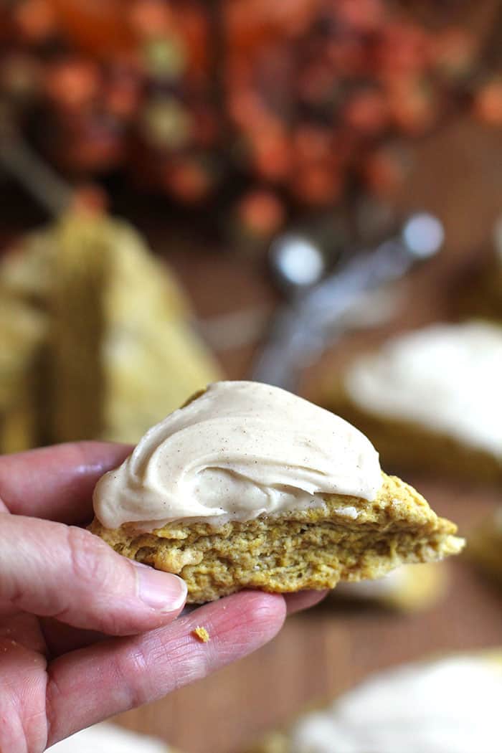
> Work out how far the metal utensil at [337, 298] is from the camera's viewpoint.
Roughly 59.2 centimeters.
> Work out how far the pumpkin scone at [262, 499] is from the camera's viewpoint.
Roughly 31.4 centimeters.
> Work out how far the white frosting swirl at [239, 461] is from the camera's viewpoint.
Roughly 31.3 centimeters.
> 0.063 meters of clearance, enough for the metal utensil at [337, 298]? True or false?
true
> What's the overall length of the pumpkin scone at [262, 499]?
Approximately 8.2 centimeters.
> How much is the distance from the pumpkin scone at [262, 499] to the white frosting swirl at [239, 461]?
Roughly 1.0 centimeters in a straight line.
